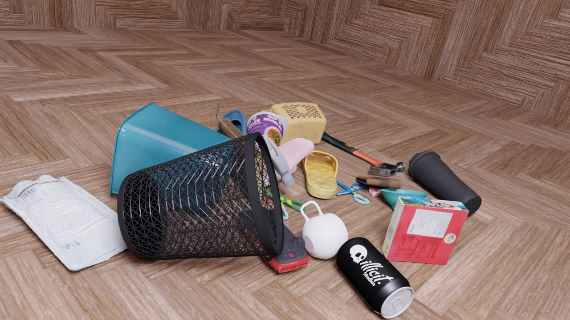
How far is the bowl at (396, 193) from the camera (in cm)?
106.3
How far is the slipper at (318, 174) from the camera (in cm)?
115.2
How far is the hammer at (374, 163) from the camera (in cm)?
135.6
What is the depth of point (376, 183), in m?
1.12
